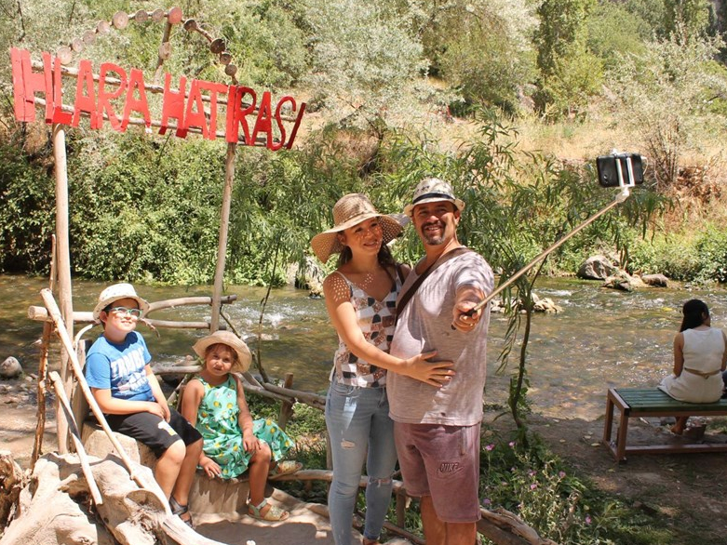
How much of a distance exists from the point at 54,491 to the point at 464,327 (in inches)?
76.4

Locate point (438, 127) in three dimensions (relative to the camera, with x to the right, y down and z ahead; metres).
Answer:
(2.05, -3.95, 19.78)

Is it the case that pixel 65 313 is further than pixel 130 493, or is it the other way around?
pixel 65 313

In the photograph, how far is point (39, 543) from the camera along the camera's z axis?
2.91 metres

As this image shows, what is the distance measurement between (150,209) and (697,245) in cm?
1189

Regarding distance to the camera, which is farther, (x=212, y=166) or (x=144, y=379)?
(x=212, y=166)

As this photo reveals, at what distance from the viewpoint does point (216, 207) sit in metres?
14.3

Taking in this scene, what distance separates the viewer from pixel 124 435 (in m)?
3.55

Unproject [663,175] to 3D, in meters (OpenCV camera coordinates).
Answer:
(7.52, -2.44, 18.34)

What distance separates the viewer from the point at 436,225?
2974mm

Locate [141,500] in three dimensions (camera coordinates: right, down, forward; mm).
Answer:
(-895, 919, 2845)

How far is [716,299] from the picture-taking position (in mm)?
13576

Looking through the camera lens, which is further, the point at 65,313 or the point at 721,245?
the point at 721,245

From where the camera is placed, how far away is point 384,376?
10.4ft

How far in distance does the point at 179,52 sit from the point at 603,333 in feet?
43.6

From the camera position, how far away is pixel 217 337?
397cm

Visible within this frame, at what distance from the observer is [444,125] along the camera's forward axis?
20100mm

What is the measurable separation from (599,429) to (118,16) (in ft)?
17.0

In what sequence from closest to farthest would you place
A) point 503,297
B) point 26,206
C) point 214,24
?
1. point 503,297
2. point 26,206
3. point 214,24

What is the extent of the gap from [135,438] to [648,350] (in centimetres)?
832

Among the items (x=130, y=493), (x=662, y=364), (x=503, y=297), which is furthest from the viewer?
(x=662, y=364)

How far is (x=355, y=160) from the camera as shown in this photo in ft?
24.2

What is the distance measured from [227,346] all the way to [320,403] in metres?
1.06
